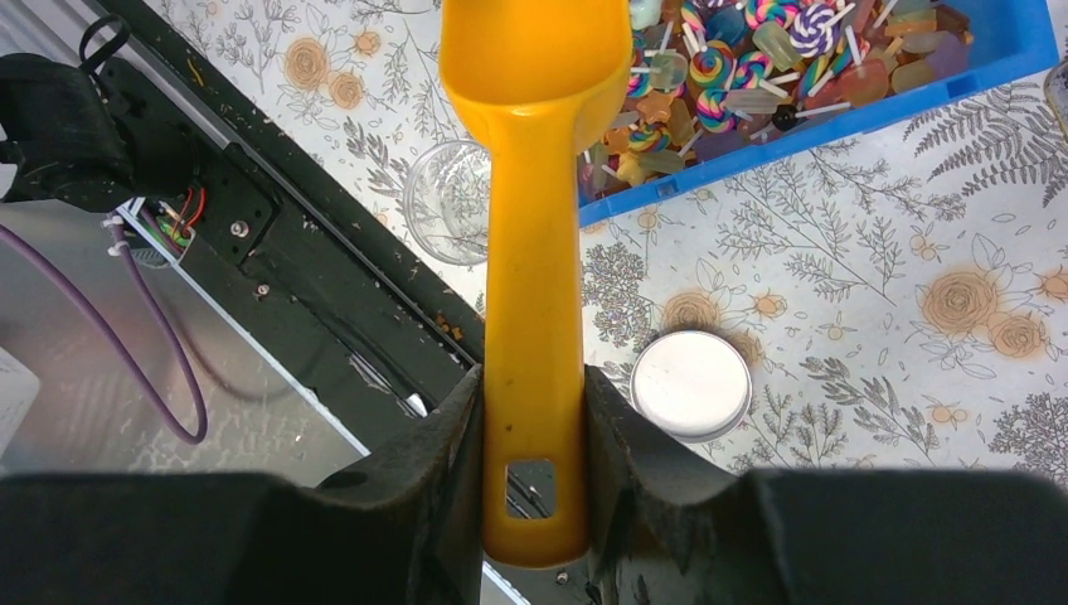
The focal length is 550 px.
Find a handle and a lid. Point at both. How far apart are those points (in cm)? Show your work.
Handle: at (532, 383), depth ≈ 11.4 cm
Lid: at (692, 387), depth ≈ 40.2 cm
Offset in the image plane ≈ 12.2 cm
Depth offset = 40.2 − 11.4 = 28.8 cm
Total distance = √(offset in the image plane² + depth offset²) = √(12.2² + 28.8²) = 31.3 cm
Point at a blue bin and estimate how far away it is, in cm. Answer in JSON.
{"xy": [1014, 49], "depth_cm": 23.9}
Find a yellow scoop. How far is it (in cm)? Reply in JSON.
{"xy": [535, 56], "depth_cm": 12.4}
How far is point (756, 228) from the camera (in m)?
0.375
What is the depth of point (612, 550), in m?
0.075
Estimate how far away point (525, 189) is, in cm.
11.6
